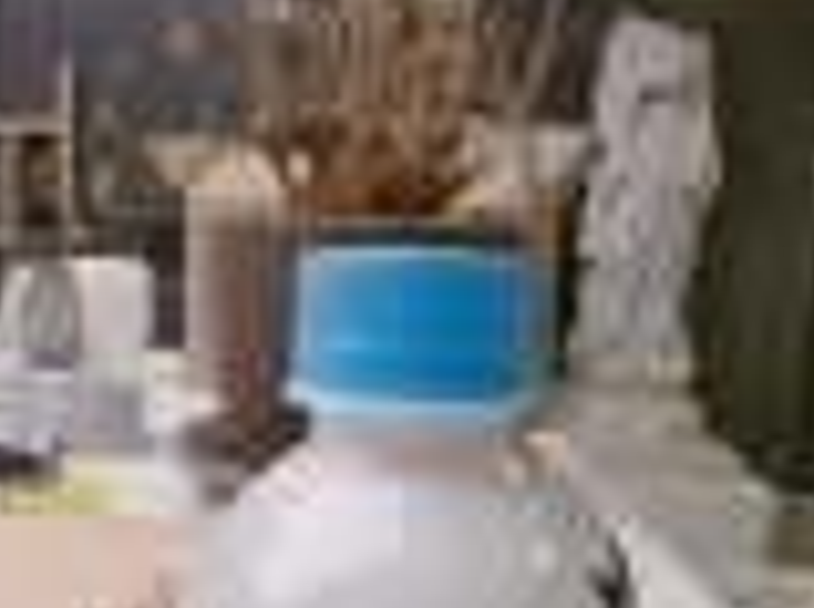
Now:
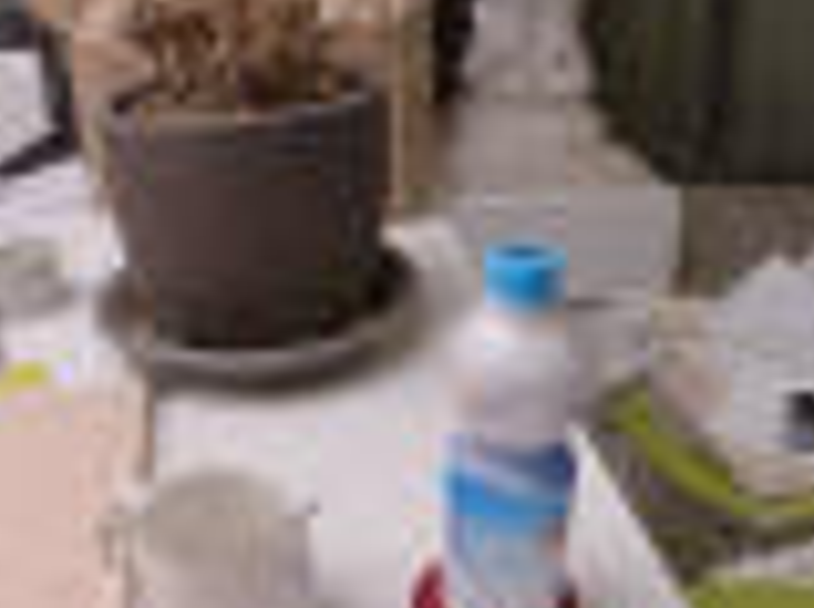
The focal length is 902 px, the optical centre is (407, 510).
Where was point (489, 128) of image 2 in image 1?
[591, 409]
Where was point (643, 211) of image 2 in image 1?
[739, 503]
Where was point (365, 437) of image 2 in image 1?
hidden
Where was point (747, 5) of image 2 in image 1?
out of view
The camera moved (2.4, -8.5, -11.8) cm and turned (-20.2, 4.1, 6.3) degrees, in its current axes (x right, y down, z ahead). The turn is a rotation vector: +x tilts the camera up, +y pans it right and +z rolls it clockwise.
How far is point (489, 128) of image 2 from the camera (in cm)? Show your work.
Match in image 1: (591, 409)
Lens distortion: too large to triangulate
Depth by eye ≈ 226.8 cm
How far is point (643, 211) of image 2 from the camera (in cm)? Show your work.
Match in image 1: (739, 503)
Lens distortion: too large to triangulate
Depth by eye ≈ 230.7 cm
